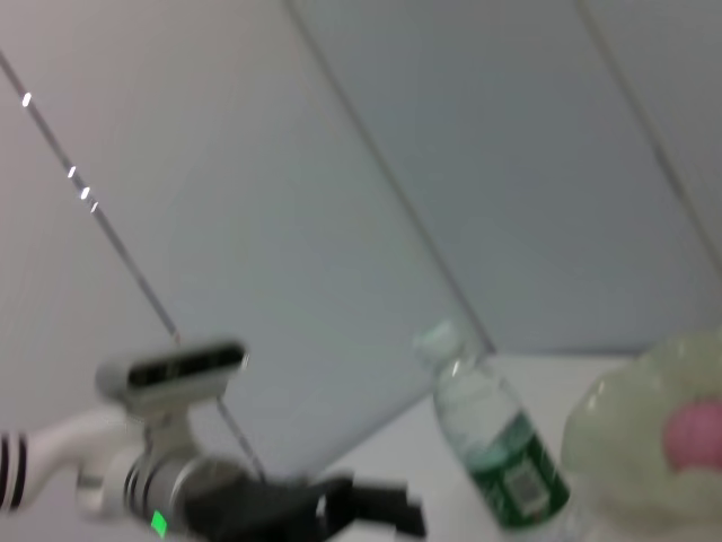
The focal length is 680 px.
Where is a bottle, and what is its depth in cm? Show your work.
Location: (487, 428)
Opposite edges: (460, 460), (530, 420)
Span in the image = √((530 - 460)² + (460 - 420)²) = 81 px
Physical span ≈ 5.5 cm
Distance = focal length × physical span / span in the image = 680 × 5.5 / 81 = 46.2 cm
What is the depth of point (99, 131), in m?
0.82
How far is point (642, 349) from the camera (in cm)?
71.1
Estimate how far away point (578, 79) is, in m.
0.60
